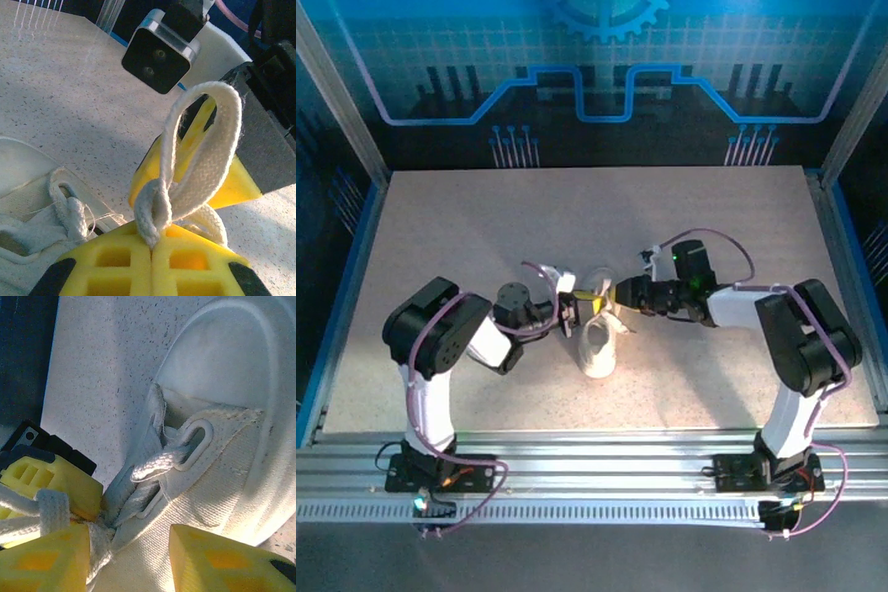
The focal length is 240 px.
Is the sneaker @ column 235, row 450 located on the left relative to the gripper in this image? Return a boolean.
false
Can you tell how far the sneaker @ column 235, row 450 is from the camera? No need to be exact. Use a full sentence.
The depth of the sneaker @ column 235, row 450 is 0.09 m.
